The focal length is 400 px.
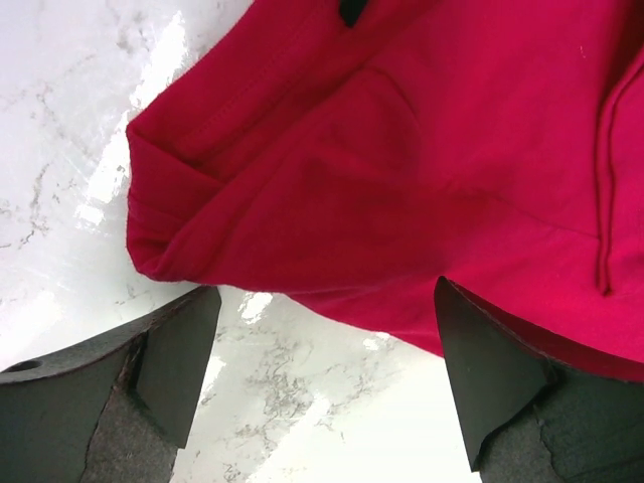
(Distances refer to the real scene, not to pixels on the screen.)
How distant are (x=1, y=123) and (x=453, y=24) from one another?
13.8 cm

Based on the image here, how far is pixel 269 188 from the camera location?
12.8cm

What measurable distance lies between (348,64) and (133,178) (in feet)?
0.25

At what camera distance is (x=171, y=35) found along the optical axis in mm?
115

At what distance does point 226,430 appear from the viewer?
18.4 cm

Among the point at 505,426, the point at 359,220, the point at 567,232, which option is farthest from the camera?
the point at 567,232

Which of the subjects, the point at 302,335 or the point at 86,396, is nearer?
the point at 86,396

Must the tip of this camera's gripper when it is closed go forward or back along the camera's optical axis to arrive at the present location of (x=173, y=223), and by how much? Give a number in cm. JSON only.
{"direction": "back", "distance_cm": 2.2}

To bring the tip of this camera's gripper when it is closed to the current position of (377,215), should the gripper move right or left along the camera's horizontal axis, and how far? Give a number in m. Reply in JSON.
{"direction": "right", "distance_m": 0.020}

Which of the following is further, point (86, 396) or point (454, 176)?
point (454, 176)

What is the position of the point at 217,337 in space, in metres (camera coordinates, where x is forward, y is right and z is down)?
(0.161, -0.045, 0.039)

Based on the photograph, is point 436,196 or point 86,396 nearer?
point 86,396

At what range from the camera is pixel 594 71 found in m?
0.14

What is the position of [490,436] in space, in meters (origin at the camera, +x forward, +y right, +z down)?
(0.099, 0.041, 0.049)

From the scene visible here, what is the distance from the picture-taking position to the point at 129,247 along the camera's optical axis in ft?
0.41

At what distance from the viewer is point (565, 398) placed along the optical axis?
0.07 m

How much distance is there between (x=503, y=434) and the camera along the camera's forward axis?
9.2 cm

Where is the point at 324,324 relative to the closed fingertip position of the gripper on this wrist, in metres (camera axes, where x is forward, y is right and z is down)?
(0.019, 0.000, 0.016)

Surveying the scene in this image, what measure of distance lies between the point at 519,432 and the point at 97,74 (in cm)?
14.5

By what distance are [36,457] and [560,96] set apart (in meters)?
0.17

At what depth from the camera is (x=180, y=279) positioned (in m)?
0.13

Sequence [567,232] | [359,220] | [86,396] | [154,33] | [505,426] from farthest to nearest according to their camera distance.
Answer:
[567,232] > [359,220] > [154,33] > [505,426] > [86,396]

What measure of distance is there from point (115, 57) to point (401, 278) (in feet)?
0.39

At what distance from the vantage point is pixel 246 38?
11.3cm

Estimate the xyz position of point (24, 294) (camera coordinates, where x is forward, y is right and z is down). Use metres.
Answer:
(0.138, -0.107, 0.018)

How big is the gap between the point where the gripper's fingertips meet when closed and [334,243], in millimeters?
22
